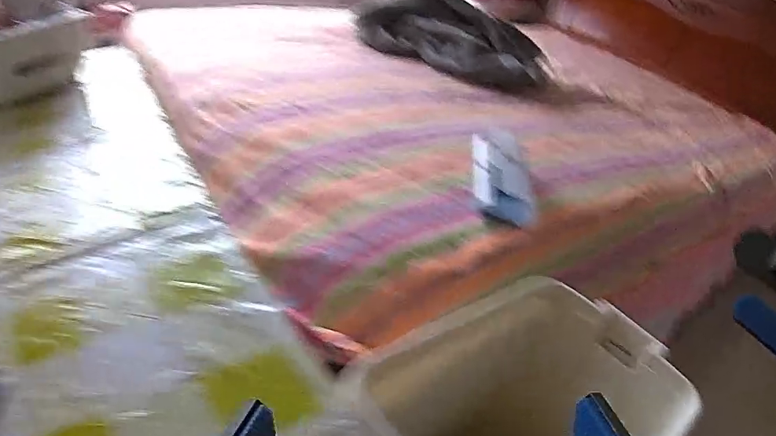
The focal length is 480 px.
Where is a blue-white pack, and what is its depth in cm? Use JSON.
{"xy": [502, 178], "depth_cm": 44.7}
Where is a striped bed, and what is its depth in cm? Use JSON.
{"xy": [424, 151], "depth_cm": 53.1}
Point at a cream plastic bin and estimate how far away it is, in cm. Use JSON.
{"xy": [502, 338], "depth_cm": 36.6}
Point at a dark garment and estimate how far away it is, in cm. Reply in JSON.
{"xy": [455, 40], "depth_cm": 90.5}
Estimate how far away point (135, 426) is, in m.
0.214
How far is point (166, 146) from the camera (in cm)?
46.6
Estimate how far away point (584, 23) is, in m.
2.128
